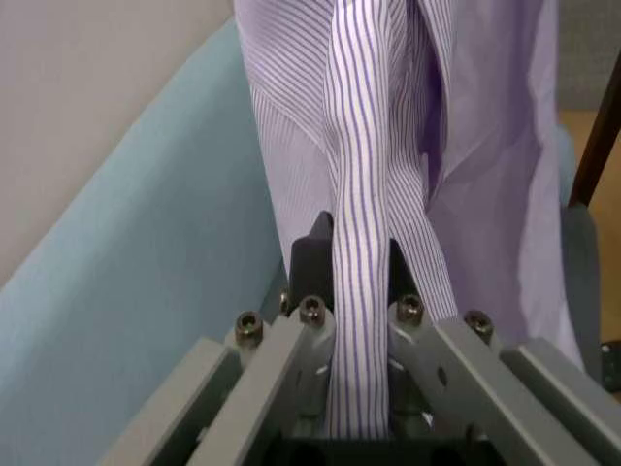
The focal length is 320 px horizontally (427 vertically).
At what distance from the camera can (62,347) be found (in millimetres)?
419

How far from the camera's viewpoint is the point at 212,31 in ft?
2.311

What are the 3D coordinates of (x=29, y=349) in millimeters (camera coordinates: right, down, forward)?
(-356, 109, 398)

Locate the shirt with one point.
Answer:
(389, 117)

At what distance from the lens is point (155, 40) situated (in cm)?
59.9

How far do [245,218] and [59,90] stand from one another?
0.352 meters

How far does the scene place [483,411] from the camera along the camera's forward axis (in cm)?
6.7

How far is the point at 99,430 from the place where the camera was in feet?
1.507

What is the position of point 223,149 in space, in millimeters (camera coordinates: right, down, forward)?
(-168, -129, 626)

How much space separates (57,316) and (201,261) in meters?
0.228

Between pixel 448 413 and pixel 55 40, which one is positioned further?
pixel 55 40

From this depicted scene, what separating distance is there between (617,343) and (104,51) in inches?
49.52

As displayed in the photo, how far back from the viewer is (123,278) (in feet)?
1.570

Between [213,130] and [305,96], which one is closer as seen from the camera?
[305,96]

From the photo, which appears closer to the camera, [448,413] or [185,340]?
[448,413]

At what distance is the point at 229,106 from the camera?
63.2 cm

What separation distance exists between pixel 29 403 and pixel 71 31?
397mm

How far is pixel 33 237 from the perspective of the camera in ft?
1.462
